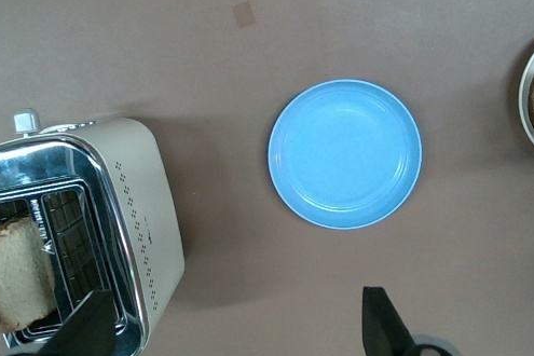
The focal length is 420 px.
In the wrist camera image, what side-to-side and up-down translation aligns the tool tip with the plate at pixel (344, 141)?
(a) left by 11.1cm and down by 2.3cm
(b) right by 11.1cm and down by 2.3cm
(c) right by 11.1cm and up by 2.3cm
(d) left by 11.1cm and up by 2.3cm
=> (c)
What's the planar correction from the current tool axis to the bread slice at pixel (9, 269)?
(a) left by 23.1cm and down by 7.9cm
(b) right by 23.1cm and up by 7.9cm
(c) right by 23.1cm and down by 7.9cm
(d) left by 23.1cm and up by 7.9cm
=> (a)
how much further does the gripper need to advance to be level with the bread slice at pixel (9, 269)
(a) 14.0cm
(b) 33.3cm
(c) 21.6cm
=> (c)
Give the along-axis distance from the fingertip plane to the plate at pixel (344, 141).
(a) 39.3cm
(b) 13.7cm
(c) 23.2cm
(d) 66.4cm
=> (a)
